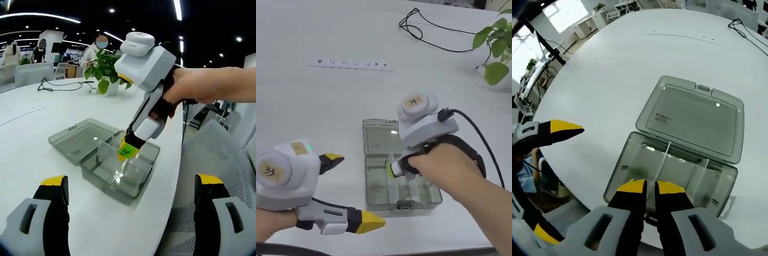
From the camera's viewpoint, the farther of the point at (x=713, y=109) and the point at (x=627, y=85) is the point at (x=627, y=85).
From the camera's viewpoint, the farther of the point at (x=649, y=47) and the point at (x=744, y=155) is the point at (x=649, y=47).
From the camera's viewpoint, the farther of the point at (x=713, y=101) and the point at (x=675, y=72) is the point at (x=675, y=72).
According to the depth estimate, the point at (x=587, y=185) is 198 millimetres from the camera.
